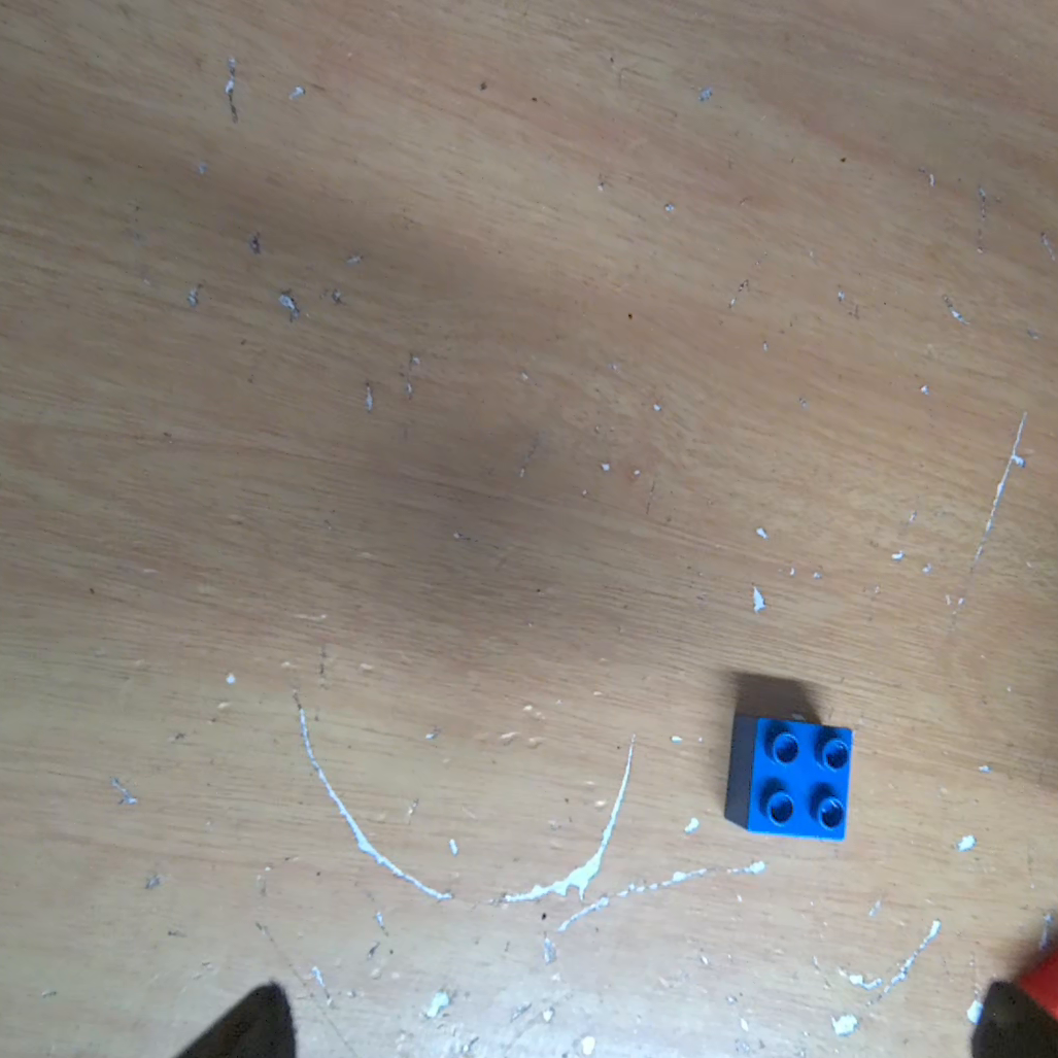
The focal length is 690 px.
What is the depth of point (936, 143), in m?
0.259
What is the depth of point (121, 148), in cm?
19.9
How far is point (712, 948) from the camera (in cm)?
22.2
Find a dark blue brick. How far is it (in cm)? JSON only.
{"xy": [791, 760], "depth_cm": 20.9}
